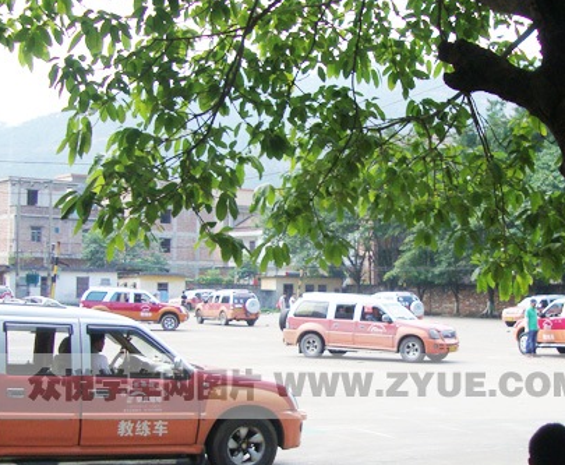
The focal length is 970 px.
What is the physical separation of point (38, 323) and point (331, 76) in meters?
4.25

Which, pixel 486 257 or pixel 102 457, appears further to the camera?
pixel 102 457

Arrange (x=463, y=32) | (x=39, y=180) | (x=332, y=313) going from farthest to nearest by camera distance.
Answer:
(x=39, y=180) → (x=332, y=313) → (x=463, y=32)

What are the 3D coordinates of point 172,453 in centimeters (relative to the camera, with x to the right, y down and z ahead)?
(-115, 230, 1011)

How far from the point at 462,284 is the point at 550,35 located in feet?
200

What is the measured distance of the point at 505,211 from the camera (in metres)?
6.42

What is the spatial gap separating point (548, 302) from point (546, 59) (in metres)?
28.9

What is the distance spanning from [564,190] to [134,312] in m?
37.5

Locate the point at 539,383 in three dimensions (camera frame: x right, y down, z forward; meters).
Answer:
(5.69, 3.34, 21.33)

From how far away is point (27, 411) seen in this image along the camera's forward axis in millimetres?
9384

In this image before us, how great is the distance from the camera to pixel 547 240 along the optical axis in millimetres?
5897

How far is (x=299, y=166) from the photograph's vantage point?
6.94m

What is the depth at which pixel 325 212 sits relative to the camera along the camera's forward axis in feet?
23.2

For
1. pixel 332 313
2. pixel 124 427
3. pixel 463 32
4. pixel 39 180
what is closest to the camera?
pixel 463 32

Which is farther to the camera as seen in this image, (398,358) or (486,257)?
(398,358)

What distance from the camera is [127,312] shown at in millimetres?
42105

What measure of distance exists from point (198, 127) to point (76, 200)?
1.13 meters

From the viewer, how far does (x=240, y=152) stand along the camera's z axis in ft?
19.7

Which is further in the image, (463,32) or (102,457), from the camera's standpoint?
(102,457)

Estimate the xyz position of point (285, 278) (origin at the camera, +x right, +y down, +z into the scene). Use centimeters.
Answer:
(24, 369, 7752)

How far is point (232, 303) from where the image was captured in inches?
1943

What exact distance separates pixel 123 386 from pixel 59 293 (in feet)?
220

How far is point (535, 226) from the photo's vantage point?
580 centimetres
